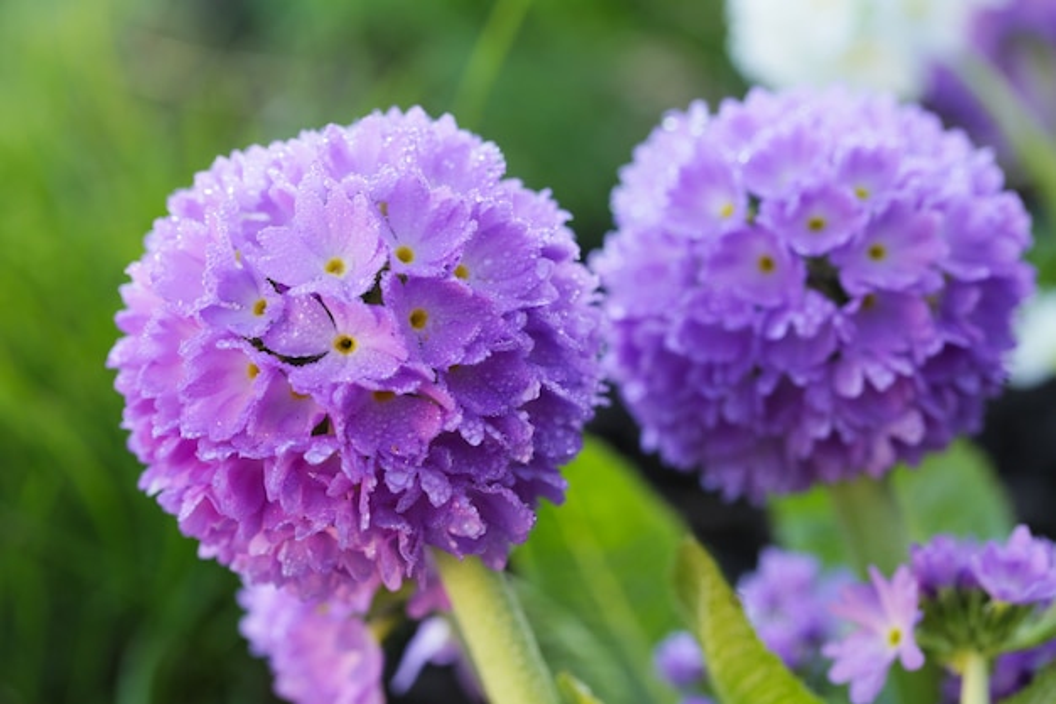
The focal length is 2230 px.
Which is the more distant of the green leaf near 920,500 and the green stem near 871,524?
The green leaf is further away.

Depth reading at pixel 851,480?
Somewhere near 29.2 cm.

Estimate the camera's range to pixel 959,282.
About 27.8 cm from the camera.

